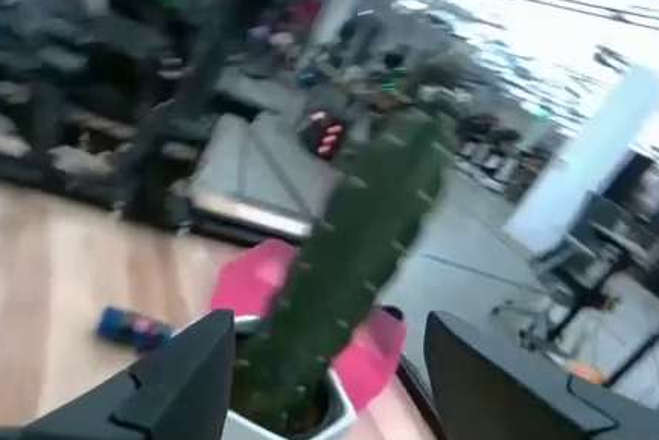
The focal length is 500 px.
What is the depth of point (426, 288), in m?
3.68
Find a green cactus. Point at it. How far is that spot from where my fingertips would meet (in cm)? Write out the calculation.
Where the fingertips would meet: pixel (332, 329), depth: about 10.9 cm
Green cactus: pixel (384, 197), depth: about 30.6 cm
Ahead = object depth - fingertip depth = 30.6 - 10.9 = 19.7 cm
Right of the fingertips: about 5.1 cm
Down from the fingertips: about -4.8 cm
Distance = sqrt(ahead^2 + right^2 + down^2) = sqrt(19.7^2 + 5.1^2 + (-4.8)^2) = 20.9 cm
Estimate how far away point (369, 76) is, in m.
5.57
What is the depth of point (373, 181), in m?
0.30
